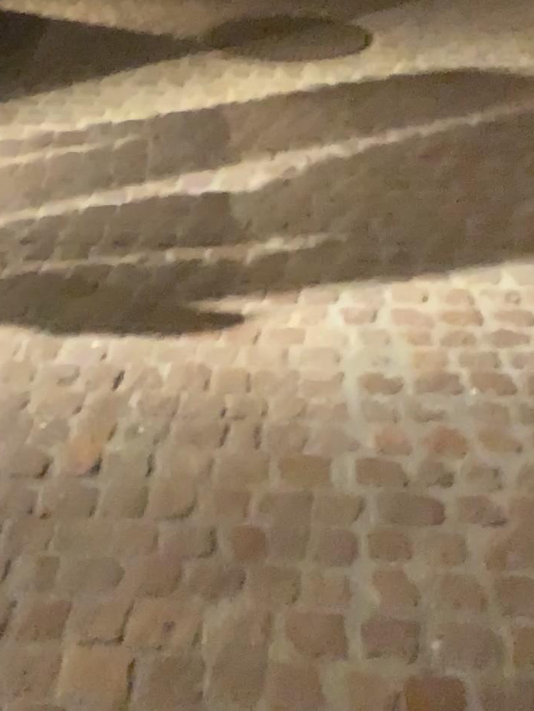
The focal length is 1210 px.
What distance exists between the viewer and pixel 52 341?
2.75 metres

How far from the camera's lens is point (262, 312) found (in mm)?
2879

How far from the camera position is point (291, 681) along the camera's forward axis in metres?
1.84

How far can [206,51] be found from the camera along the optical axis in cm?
479

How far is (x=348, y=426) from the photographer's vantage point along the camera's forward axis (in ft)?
8.06

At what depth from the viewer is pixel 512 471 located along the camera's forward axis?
232cm

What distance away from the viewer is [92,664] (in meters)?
1.87

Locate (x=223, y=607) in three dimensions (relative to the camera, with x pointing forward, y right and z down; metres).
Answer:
(1.98, -0.07, 0.41)

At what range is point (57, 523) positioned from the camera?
2.18 metres

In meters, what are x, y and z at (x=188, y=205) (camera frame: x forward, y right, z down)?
(3.46, -0.22, -0.43)

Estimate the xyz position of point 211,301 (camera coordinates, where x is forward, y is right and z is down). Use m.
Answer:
(2.93, -0.13, -0.13)

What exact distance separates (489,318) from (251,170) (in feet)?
3.67

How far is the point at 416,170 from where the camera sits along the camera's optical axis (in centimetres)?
369
